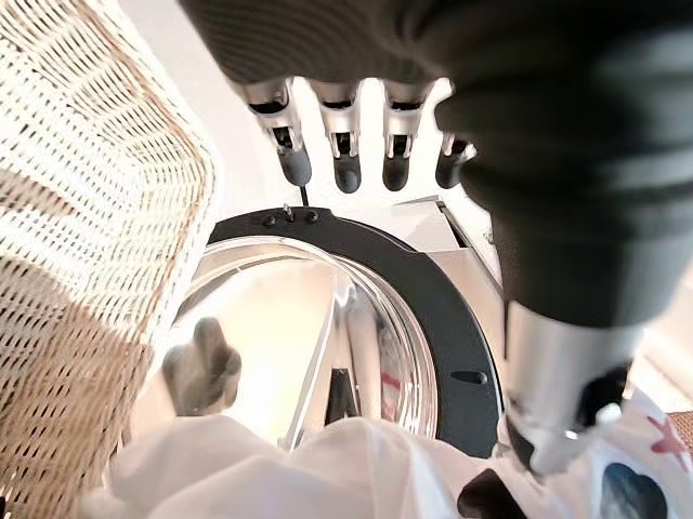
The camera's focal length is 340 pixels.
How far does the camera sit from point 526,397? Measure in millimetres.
77
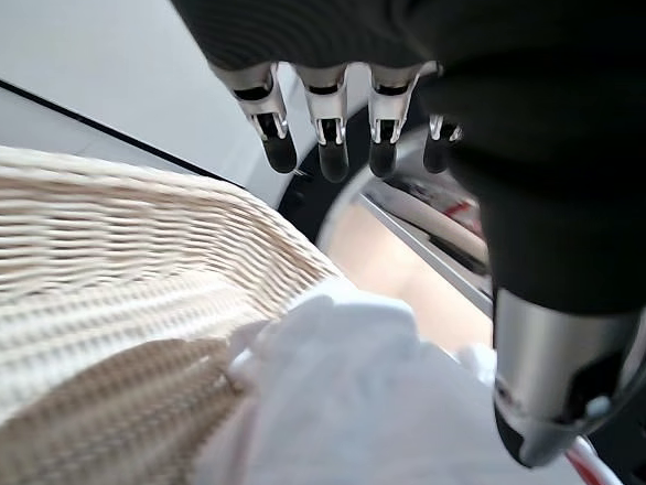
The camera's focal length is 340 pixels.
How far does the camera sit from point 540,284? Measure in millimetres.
58
